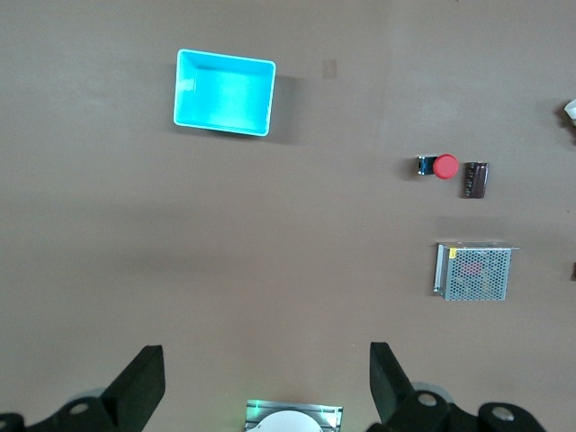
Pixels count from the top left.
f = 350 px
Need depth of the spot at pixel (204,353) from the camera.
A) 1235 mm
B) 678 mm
B

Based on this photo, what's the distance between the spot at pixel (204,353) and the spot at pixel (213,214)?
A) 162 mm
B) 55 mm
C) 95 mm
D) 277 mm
D

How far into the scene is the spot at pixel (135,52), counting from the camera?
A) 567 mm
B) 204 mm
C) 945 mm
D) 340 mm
A

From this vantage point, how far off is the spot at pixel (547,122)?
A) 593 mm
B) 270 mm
A

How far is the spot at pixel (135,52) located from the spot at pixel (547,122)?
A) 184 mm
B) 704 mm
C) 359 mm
B

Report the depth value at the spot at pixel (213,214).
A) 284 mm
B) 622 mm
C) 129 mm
B

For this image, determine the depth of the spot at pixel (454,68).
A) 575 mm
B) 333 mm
A

